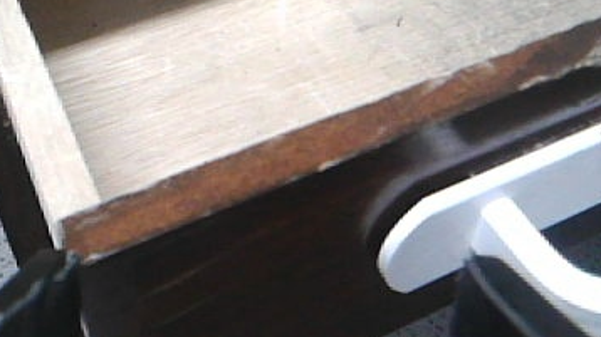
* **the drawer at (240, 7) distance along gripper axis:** 0.164 m
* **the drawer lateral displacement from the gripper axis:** left: 0.008 m
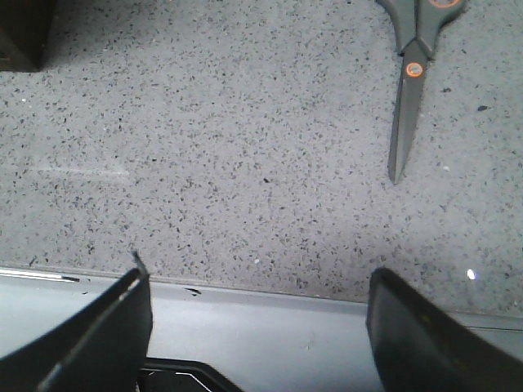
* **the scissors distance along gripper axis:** 0.209 m
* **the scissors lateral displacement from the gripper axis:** right: 0.112 m
